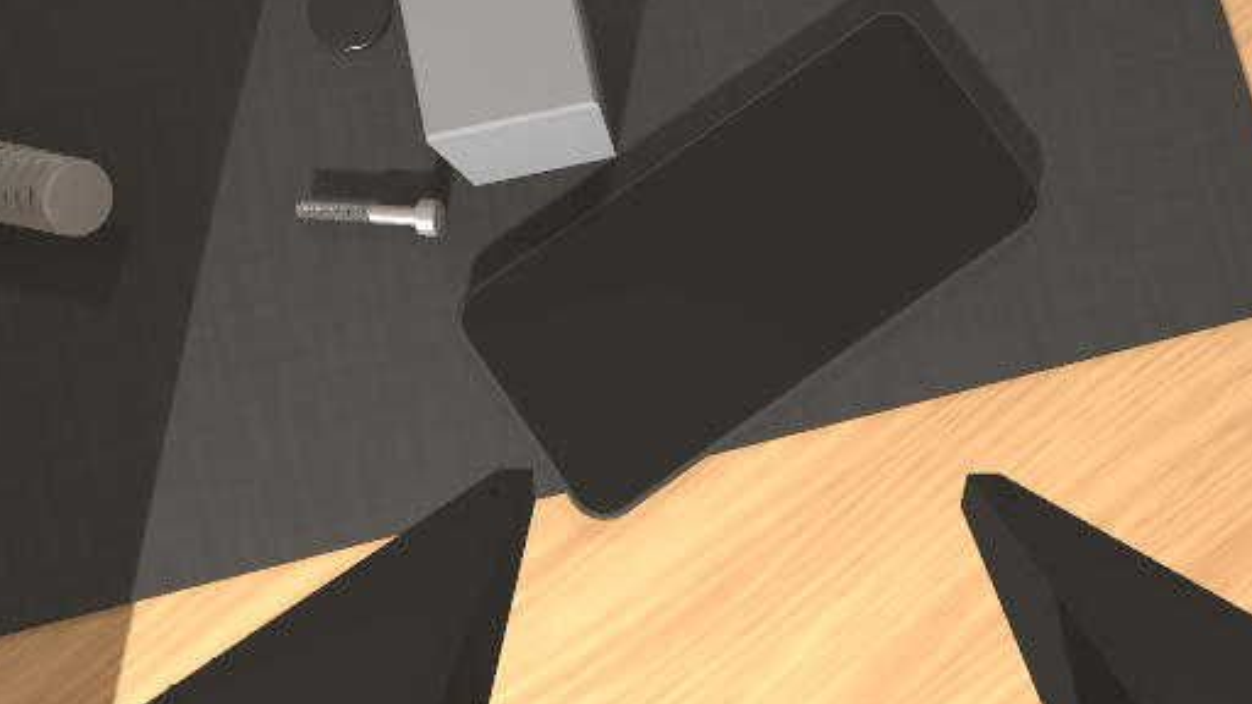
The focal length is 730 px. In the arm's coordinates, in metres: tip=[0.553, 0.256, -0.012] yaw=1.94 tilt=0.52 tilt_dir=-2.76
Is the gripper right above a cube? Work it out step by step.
Cube: pixel (504, 64)
Going straight down, the gripper lands at: (722, 439)
Offset right in the image ~ -0.050 m
Offset up in the image ~ 0.085 m
Image right, in the arm's axes = (cos(yaw), sin(yaw)) = (cos(1.94), sin(1.94)) = (-0.361, 0.933)
Image up, in the arm's axes = (-sin(yaw), cos(yaw)) = (-0.933, -0.361)
Move = offset right * image right + offset up * image up = -0.050 * (-0.361, 0.933) + 0.085 * (-0.933, -0.361) = (-0.061, -0.077) m
New position = tip + move = (0.553, 0.256) + (-0.061, -0.077) = (0.492, 0.179) m
Distance to move = sqrt((-0.061)**2 + (-0.077)**2) = 0.098 m
Lined up (within 0.02 m)? 0.098 >= 0.02, so no
